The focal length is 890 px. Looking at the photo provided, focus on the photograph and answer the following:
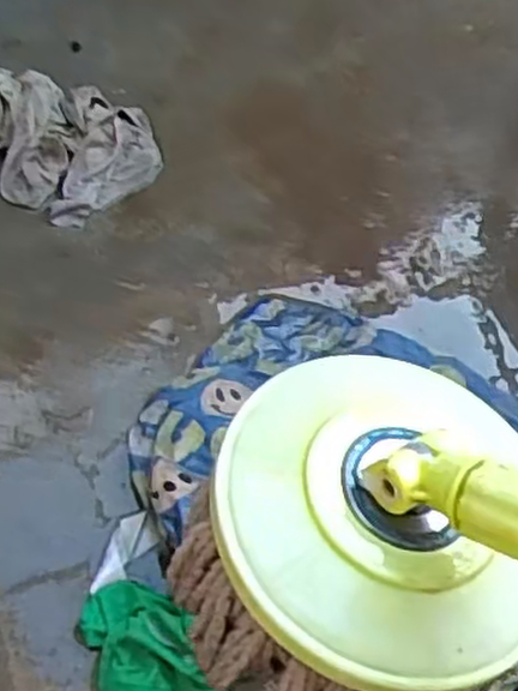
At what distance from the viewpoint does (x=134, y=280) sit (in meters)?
0.89

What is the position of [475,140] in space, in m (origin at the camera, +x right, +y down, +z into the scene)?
(0.255, -0.241, 1.051)

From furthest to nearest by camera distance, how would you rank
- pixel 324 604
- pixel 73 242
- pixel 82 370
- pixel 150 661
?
pixel 73 242
pixel 82 370
pixel 150 661
pixel 324 604

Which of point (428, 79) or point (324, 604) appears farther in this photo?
point (428, 79)

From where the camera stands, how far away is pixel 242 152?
99.2cm

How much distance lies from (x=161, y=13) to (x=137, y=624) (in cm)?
75.5

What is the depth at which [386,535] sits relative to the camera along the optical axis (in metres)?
0.37

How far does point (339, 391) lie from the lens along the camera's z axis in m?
0.42

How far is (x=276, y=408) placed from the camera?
0.41m

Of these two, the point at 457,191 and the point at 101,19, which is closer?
the point at 457,191

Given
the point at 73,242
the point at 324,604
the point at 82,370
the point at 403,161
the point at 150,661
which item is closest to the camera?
the point at 324,604

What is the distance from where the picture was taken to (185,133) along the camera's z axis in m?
1.00

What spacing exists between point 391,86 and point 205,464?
58.6 cm

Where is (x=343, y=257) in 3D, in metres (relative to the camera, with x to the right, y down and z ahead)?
(0.088, -0.092, 0.927)

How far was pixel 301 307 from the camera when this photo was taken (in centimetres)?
88.3

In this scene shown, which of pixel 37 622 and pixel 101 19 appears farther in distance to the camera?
pixel 101 19

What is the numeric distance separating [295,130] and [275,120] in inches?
1.03

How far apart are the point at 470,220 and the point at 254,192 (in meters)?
0.24

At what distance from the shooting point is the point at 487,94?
1085mm

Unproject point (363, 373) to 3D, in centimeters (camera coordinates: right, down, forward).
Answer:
(5.2, 1.4, 43.8)

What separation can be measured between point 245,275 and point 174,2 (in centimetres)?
42.8

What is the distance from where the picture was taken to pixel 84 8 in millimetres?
1101

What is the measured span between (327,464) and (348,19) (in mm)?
877
